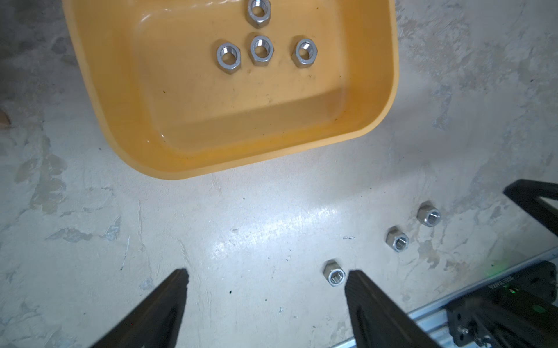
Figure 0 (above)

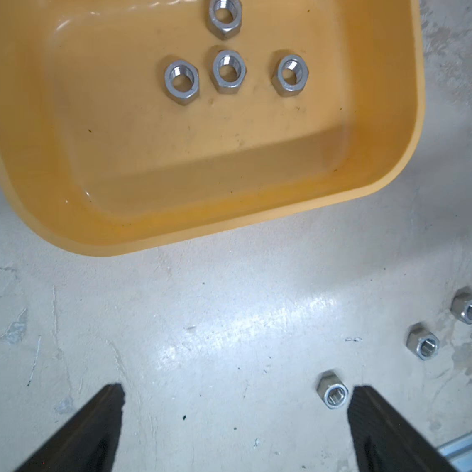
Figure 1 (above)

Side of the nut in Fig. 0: right.
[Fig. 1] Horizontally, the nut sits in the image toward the right.
